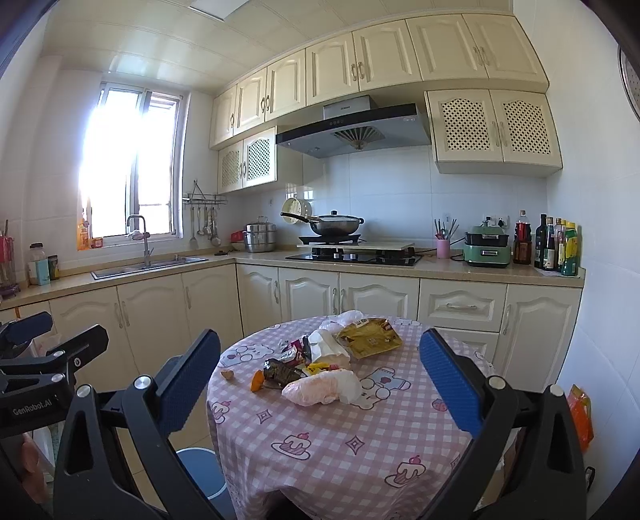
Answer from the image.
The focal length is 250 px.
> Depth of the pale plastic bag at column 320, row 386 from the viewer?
0.35 metres
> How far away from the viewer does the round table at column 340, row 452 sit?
0.25 metres
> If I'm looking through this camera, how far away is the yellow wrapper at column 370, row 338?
0.53 metres
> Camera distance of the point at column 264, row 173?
1.81 metres
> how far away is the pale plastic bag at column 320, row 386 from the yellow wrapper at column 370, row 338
0.21 metres
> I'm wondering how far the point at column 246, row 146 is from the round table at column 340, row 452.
2.15 metres
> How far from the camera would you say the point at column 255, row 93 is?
1.63 metres
